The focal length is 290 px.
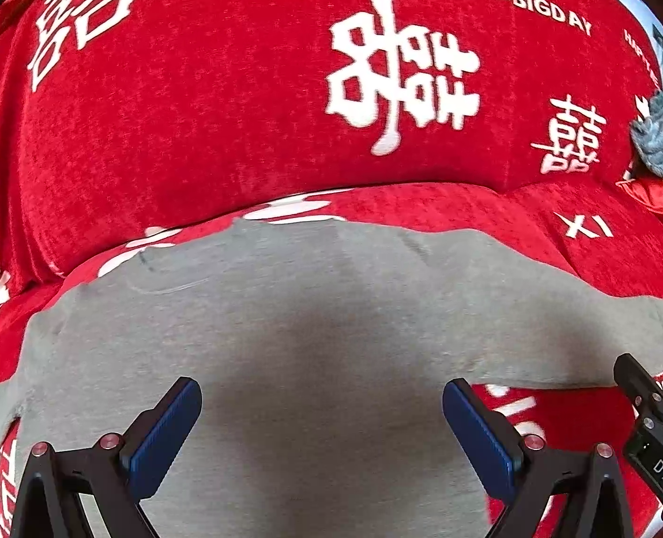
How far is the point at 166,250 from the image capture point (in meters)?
0.30

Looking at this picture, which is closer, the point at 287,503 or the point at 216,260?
the point at 287,503

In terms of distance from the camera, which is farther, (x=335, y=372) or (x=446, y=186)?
(x=446, y=186)

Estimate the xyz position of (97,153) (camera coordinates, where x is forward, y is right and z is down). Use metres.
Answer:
(0.240, -0.272, -0.146)

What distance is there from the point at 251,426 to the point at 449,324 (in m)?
0.15

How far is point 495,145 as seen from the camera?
12.98 inches

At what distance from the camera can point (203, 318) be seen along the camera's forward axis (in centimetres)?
21.8

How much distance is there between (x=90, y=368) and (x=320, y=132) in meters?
0.33

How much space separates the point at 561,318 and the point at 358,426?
0.627ft

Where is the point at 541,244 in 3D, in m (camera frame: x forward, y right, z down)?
(0.280, 0.251, -0.036)

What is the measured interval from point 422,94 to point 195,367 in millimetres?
345

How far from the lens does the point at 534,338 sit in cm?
17.5

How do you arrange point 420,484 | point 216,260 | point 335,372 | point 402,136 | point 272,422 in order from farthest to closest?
point 402,136 > point 216,260 > point 335,372 > point 272,422 > point 420,484

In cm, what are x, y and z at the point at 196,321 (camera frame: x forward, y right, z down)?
(21.6, -11.0, 4.2)

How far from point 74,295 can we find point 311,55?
0.39 m

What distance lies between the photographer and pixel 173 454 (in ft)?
0.23

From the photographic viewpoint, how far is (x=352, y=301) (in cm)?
21.5

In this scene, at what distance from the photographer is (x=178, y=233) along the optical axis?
13.48 inches

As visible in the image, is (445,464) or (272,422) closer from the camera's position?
(445,464)

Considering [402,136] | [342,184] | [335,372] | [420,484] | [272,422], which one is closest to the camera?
[420,484]

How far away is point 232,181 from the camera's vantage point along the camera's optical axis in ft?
1.02

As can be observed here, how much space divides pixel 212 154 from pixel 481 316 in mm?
299

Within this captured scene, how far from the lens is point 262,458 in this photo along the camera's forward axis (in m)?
0.14
